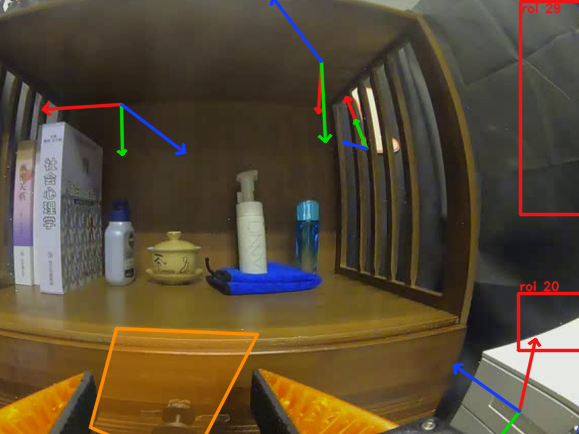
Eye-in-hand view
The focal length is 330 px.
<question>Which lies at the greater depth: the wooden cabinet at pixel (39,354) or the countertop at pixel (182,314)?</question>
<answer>It would be the countertop.</answer>
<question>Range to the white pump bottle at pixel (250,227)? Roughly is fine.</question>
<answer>The depth is 51cm.</answer>
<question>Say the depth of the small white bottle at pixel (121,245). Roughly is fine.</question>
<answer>About 41cm.</answer>
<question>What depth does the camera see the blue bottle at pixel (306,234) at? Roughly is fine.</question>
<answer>Roughly 52cm from the viewpoint.</answer>
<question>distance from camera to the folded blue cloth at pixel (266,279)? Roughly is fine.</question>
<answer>Its depth is about 43cm.</answer>
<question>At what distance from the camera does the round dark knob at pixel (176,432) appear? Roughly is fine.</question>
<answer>Roughly 18cm.</answer>
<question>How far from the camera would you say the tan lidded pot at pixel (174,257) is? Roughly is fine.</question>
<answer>I'd say 44cm.</answer>
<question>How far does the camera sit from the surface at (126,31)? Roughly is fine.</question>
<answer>Approximately 32cm.</answer>
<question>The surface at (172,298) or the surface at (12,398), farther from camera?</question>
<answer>The farther one is the surface at (172,298).</answer>
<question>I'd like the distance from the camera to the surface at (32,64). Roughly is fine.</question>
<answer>It's 32cm away.</answer>
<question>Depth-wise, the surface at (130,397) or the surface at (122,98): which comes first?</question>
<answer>The surface at (130,397) sits closer.</answer>
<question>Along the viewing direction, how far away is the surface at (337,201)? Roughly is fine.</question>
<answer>That's 64cm.</answer>
